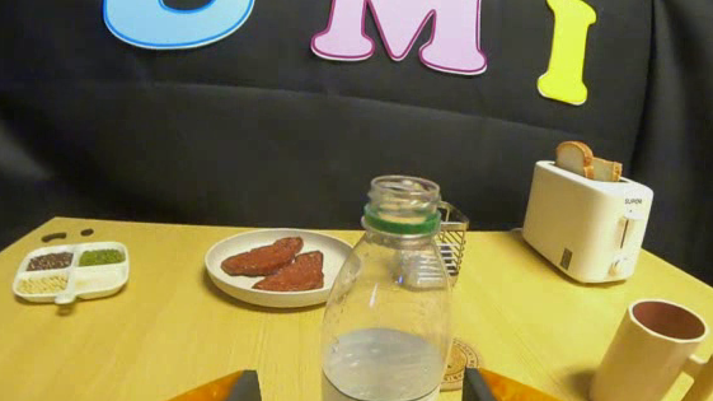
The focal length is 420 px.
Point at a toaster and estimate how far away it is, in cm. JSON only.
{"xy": [589, 214], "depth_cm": 57.1}
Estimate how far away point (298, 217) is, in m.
0.800
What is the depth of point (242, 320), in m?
0.434
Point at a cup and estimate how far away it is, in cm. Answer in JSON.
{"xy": [672, 326], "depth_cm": 30.7}
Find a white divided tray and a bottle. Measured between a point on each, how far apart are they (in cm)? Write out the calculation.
White divided tray: at (69, 281), depth ≈ 41.0 cm
Bottle: at (385, 329), depth ≈ 16.9 cm
Difference across the image ≈ 38.6 cm
Depth difference = 41.0 - 16.9 = 24.1 cm
Straight-line distance = sqrt(difference across the image^2 + depth difference^2) = sqrt(38.6^2 + 24.1^2) = 45.5 cm
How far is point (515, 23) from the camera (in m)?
0.833
